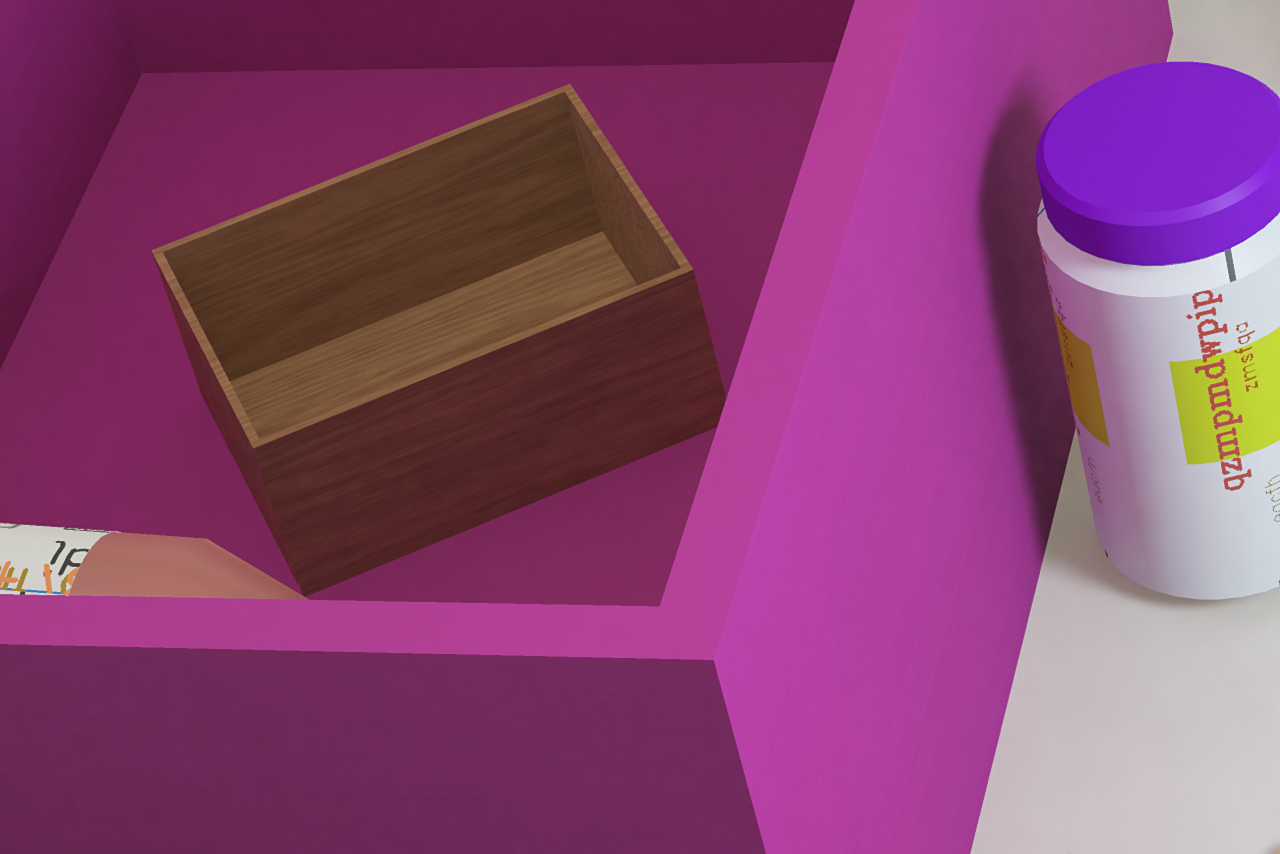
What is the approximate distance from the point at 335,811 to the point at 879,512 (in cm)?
13.4

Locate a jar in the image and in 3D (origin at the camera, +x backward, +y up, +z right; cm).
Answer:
[1172, 318], at (-107.1, 2.3, 11.5)

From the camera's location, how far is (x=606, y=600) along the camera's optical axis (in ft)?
3.846

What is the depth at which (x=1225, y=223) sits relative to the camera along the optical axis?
3.477 feet

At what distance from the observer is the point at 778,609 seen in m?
0.945

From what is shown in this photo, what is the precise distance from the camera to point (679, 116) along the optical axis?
1.307 metres

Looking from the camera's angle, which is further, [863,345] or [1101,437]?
[1101,437]

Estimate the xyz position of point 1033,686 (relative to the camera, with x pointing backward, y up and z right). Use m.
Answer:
(-1.126, -0.059, 0.089)

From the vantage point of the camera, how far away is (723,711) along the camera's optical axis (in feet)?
2.999

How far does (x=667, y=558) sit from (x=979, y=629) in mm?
107

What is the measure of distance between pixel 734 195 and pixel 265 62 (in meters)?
0.155

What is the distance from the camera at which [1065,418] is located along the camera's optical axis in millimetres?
1178

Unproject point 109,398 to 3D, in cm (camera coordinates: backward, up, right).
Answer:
(-126.7, 0.7, -13.5)

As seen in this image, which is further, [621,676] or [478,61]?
[478,61]

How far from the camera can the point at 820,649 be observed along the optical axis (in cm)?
97.4

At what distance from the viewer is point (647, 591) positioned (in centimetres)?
117.2

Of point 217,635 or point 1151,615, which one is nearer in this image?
point 217,635

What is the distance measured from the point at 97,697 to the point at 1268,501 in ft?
0.958
